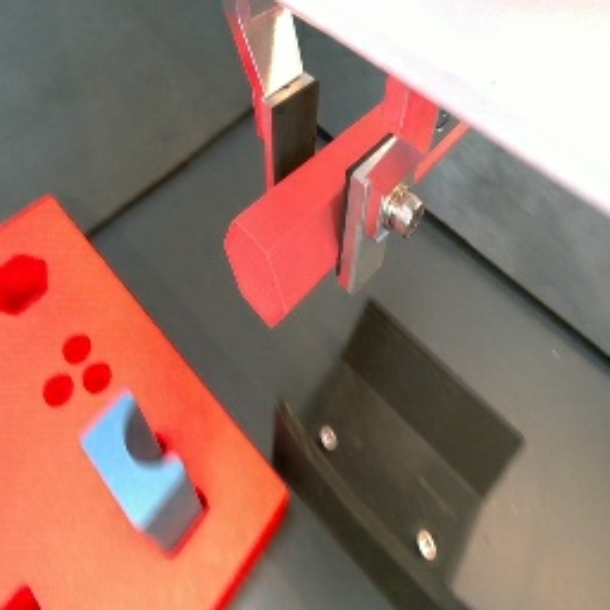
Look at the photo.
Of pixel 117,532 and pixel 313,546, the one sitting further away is pixel 313,546.
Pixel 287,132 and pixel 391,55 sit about sixty-one millimetres from each other.
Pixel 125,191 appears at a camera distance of three hundred twenty-one millimetres.
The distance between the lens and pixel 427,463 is two hundred forty-nine millimetres.
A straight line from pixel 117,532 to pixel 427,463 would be one hundred eighty-eight millimetres long.
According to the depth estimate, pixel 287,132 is one hundred thirty-six millimetres from the camera.
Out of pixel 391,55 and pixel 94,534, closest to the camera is pixel 391,55.
